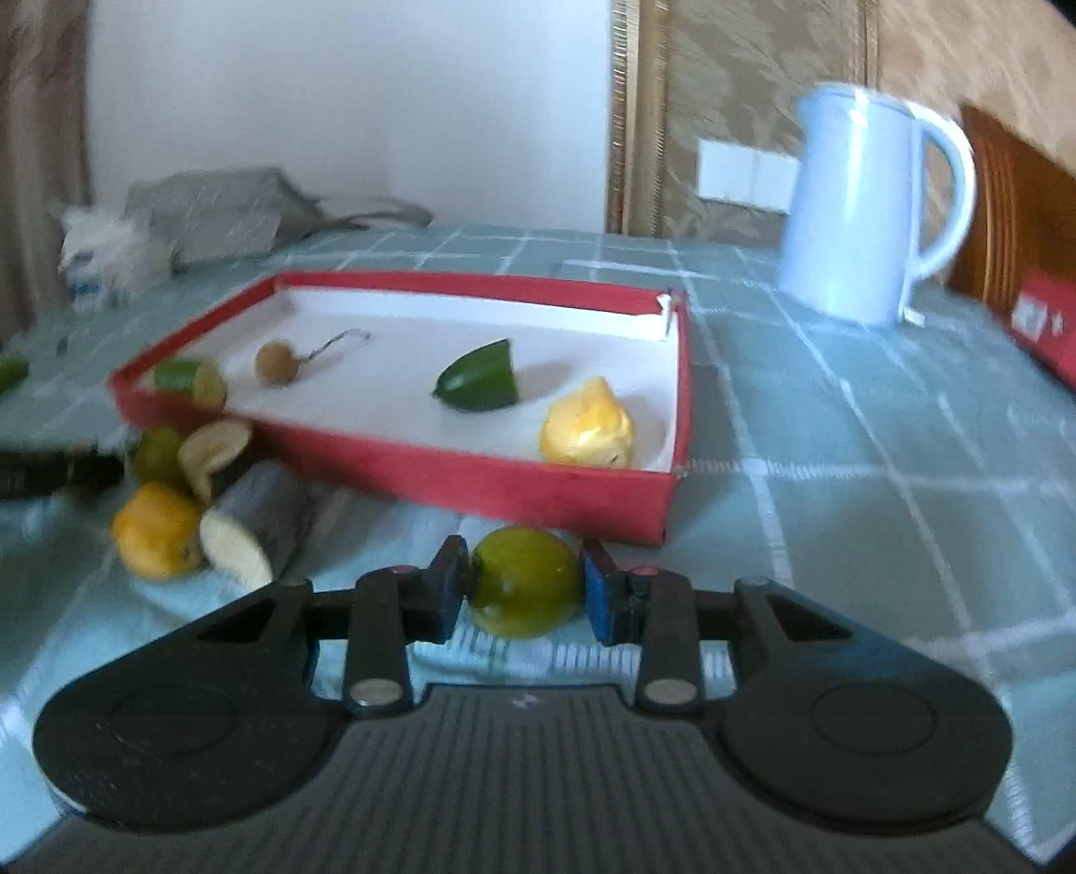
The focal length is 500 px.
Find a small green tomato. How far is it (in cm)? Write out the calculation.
Location: (525, 581)
Edge pixels: (520, 639), (534, 529)
Apparent span = √((534 − 520)² + (639 − 529)²) = 111 px
Physical span ≈ 2.9 cm
Distance from the camera = focal length × physical span / apparent span = 500 × 2.9 / 111 = 13.1 cm
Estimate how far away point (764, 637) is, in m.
0.07
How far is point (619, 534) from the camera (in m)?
0.18
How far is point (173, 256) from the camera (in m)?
0.54
